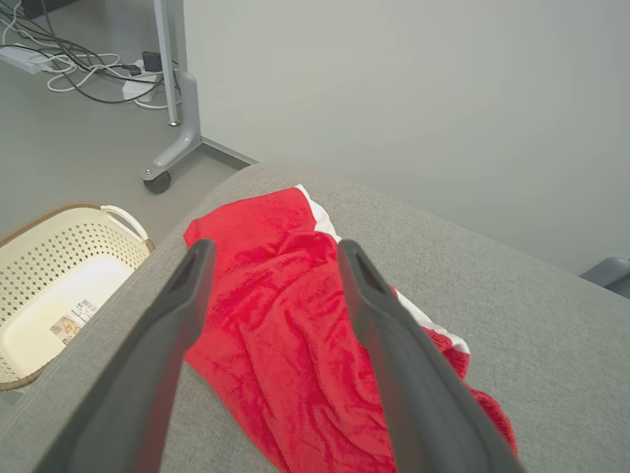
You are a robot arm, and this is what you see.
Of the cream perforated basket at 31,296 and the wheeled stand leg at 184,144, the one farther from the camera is the wheeled stand leg.
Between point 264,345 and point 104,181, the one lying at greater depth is point 104,181.
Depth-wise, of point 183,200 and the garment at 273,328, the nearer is the garment at 273,328.
